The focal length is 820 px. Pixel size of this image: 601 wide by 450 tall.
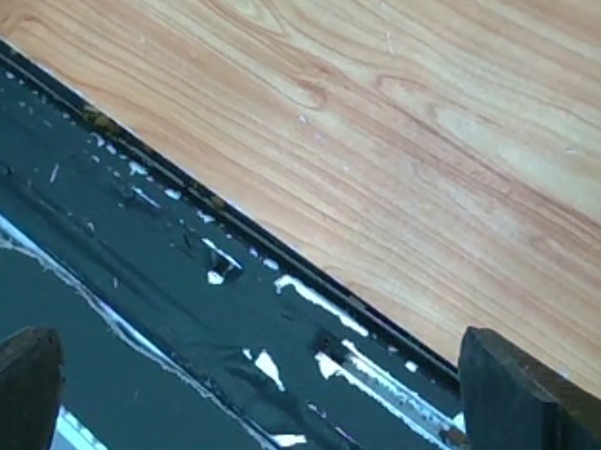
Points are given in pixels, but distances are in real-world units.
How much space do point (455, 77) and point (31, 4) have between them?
22.3cm

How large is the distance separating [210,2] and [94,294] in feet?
0.461

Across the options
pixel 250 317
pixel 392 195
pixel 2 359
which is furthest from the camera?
pixel 250 317

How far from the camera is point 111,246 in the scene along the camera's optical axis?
37.3cm

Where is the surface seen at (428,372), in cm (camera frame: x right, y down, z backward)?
(4.7, 5.4, -30.2)

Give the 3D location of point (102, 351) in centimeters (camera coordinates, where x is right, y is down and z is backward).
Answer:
(-9.0, 5.8, -37.1)

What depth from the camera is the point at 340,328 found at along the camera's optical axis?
319 mm

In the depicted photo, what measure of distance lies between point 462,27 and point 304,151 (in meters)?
0.077

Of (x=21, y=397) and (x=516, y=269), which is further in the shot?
(x=516, y=269)

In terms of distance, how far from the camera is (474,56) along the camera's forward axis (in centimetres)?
29.7

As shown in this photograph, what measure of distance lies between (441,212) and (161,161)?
0.133 m

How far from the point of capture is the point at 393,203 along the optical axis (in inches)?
12.16

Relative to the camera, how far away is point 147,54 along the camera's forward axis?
368 millimetres

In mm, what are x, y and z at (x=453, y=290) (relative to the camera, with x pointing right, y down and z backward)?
(55, 24, -297)

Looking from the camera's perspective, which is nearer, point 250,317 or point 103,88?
point 250,317

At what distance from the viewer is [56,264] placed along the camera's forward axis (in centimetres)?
38.7

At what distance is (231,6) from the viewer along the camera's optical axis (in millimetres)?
348

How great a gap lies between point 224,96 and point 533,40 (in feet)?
0.423

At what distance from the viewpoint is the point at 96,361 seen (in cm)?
37.3

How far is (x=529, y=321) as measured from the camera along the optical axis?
0.283 metres

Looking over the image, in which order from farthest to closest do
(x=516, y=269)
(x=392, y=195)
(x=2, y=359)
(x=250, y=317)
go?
(x=250, y=317) → (x=392, y=195) → (x=516, y=269) → (x=2, y=359)

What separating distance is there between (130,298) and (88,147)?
75 millimetres

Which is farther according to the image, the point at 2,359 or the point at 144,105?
the point at 144,105
